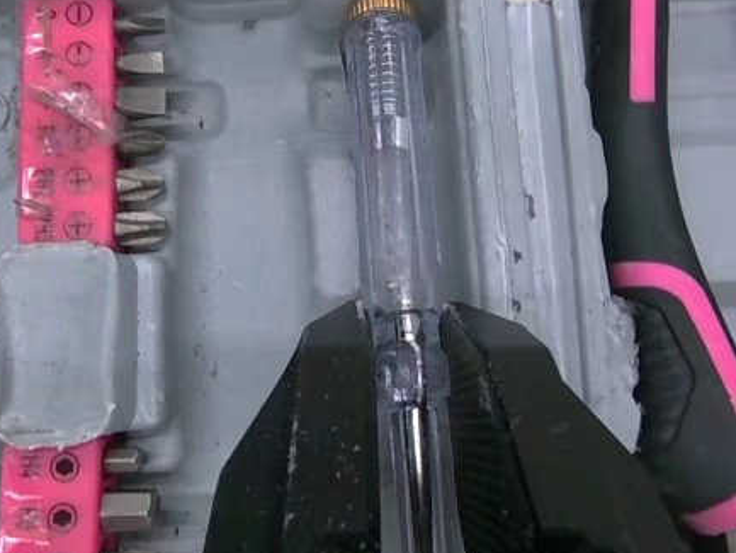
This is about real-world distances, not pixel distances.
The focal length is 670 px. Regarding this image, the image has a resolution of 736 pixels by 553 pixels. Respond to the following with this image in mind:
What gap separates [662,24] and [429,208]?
51 millimetres

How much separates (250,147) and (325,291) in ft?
0.098

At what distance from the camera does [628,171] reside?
0.363 feet

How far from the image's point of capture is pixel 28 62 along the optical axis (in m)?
0.112

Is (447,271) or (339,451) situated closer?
(339,451)

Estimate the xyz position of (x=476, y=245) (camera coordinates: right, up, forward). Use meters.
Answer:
(0.017, 0.005, 0.106)

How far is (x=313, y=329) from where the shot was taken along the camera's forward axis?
0.295ft

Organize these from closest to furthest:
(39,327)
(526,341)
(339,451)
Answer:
(339,451), (526,341), (39,327)

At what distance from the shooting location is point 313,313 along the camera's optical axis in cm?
11.3

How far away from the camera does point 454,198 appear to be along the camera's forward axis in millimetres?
110

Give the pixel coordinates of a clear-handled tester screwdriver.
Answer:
(386, 145)

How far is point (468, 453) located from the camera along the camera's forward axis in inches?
3.34

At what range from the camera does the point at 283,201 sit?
11.7 cm

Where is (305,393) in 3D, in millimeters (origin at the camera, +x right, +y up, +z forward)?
(-7, -13, 72)

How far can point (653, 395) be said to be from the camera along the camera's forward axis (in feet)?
0.346

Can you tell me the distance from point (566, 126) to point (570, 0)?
0.022 metres

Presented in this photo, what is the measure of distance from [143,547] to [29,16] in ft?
0.305

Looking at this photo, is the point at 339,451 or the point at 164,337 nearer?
the point at 339,451
